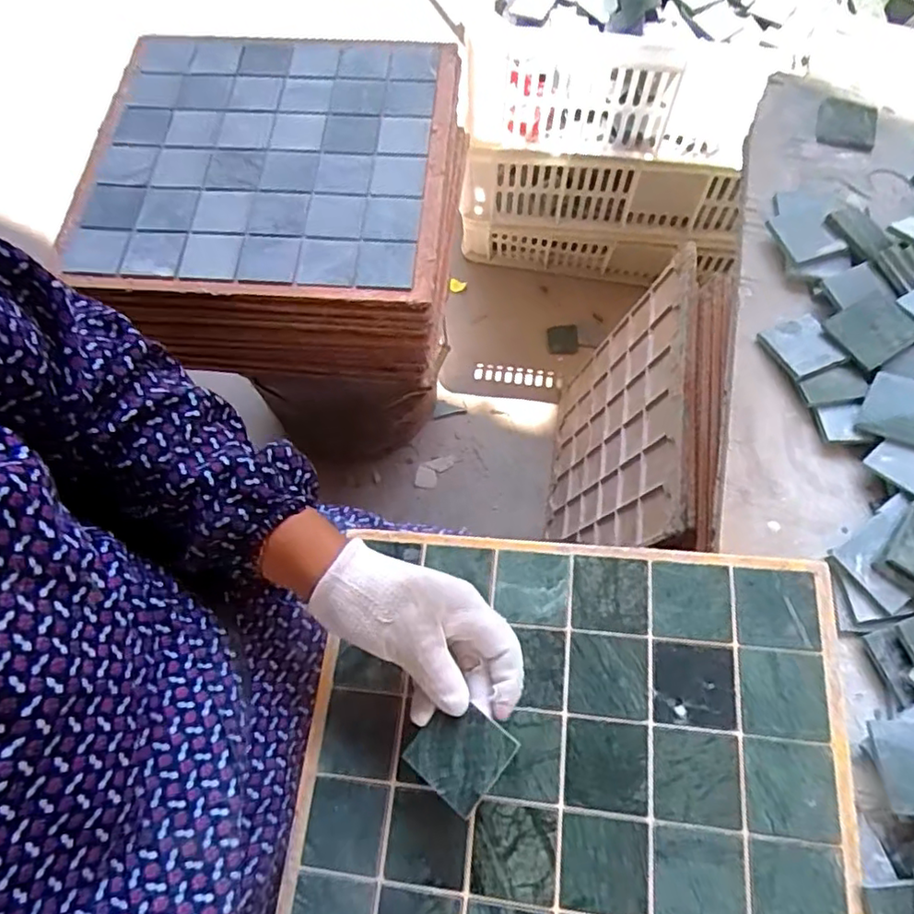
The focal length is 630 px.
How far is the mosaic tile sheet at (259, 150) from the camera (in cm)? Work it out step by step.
Edge pixels: (98, 137), (444, 155)
True span: about 31.7 cm
Apparent span = sqrt((444 - 98)^2 + (155 - 137)^2) = 346 px
Distance from the camera = focal length * true span / apparent span = 630 * 31.7 / 346 = 57.7 cm
